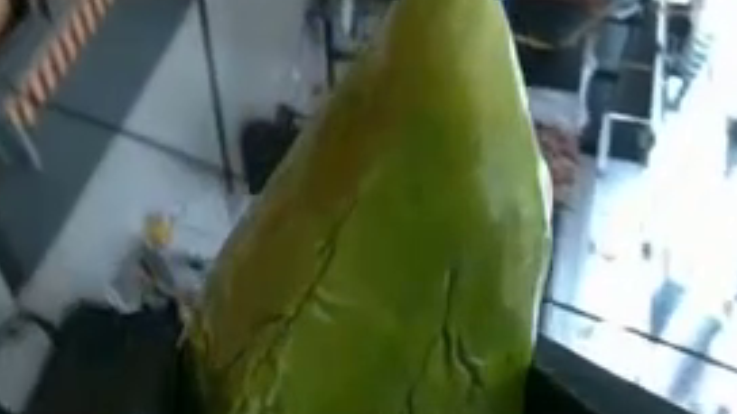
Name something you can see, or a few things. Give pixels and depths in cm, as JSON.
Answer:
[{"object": "long green vegetable", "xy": [367, 342], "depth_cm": 8.8}]

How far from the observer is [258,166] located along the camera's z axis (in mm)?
4176

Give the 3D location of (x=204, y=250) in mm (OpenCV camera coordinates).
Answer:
(-737, 193, 3838)

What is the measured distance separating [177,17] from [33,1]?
2.53 m

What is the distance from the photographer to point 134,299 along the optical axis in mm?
3117

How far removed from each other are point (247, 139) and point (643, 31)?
2588mm

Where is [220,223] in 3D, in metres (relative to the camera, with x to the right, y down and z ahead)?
(-0.691, 0.075, 3.999)

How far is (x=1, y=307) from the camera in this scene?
7.404 feet

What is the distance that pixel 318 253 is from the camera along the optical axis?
0.09 meters

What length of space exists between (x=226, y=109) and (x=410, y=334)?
3.77 metres

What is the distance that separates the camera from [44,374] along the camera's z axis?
249.3cm

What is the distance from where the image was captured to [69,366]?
2502mm

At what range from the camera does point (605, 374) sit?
9.3 cm

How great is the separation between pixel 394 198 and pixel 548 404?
0.090ft

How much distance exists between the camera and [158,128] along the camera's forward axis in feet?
10.20
